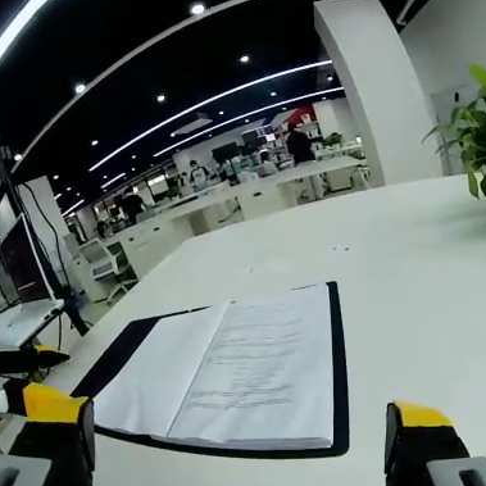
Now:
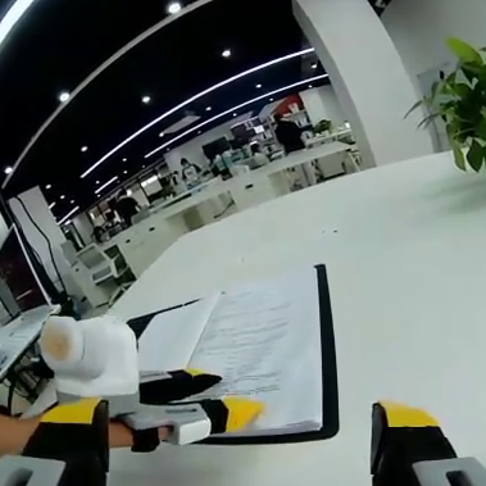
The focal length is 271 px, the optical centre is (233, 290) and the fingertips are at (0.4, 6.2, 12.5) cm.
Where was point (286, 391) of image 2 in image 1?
[297, 405]
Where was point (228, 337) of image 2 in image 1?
[238, 348]
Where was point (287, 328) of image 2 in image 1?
[299, 344]
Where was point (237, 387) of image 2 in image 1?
[247, 400]
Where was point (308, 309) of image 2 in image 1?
[319, 326]
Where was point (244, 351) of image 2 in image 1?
[254, 364]
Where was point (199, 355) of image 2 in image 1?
[208, 364]
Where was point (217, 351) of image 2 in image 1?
[226, 362]
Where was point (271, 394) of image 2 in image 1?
[281, 407]
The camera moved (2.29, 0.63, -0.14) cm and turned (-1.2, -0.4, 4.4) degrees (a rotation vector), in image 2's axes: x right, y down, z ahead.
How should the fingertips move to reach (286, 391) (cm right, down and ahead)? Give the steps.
In image 1: (297, 405)
Lens distortion: too large to triangulate
Estimated depth ≈ 25.4 cm
Right of the camera ≈ 5.2 cm
Down from the camera ≈ 10.1 cm
From the fingertips = (right, down, depth) - fingertips = (5.2, 10.1, 25.4) - (0.4, 6.2, 12.5) = (4.8, 3.9, 12.9) cm
Between the fingers? no
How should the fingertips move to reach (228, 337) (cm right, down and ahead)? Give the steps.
In image 1: (238, 348)
Lens distortion: small
Corrected for the turn = (238, 348) rotated by (1.2, 0.4, -4.4) degrees = (244, 341)
Disparity in x = 244 - 228 = 16 px
Pixels from centre = 244 - 233 = 11 px
Depth = (focal length * move right - pixels from centre * move ahead) / disparity = (271 * 2.29 - 11 * (-0.14)) / 16 = (620.59 - (-1.54)) / 16 = 622.13 / 16 = 38.9 cm
Right of the camera ≈ -0.7 cm
Down from the camera ≈ 6.9 cm
From the fingertips = (right, down, depth) - fingertips = (-0.7, 6.9, 38.9) - (0.4, 6.2, 12.5) = (-1.1, 0.7, 26.4) cm
Between the fingers? no
